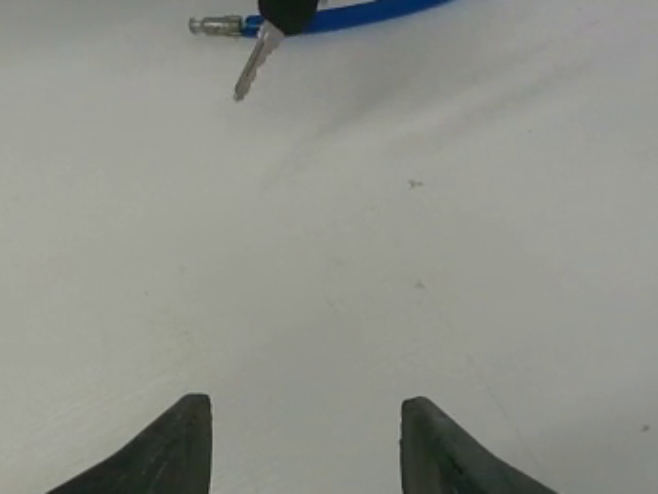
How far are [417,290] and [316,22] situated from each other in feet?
0.598

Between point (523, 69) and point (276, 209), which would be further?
point (523, 69)

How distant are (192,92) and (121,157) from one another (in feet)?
0.192

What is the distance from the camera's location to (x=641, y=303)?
38.3 cm

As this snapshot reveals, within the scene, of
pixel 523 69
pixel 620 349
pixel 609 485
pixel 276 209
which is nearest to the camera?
pixel 609 485

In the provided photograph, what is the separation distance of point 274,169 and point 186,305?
9.3cm

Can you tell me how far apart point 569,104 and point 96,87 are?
10.94 inches

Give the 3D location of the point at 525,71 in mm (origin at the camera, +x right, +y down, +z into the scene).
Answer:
(115, -102, 453)

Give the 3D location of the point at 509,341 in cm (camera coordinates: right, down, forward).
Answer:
(9.1, 4.8, 37.5)

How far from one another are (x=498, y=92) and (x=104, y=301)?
0.252 m

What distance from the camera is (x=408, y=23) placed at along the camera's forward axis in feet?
1.550

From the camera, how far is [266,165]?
1.402ft

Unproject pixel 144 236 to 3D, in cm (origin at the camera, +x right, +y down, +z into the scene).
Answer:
(-10.1, -0.5, 40.8)

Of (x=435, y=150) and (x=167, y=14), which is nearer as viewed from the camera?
(x=435, y=150)

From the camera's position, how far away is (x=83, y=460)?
0.353 meters

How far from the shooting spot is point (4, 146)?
439mm

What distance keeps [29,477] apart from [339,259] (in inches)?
7.47

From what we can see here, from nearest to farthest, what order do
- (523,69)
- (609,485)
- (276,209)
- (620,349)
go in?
1. (609,485)
2. (620,349)
3. (276,209)
4. (523,69)

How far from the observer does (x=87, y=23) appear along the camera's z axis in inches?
18.90

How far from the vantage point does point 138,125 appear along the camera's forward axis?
443mm

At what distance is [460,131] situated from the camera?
1.426ft

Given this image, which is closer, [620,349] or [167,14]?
[620,349]

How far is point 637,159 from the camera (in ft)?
1.390
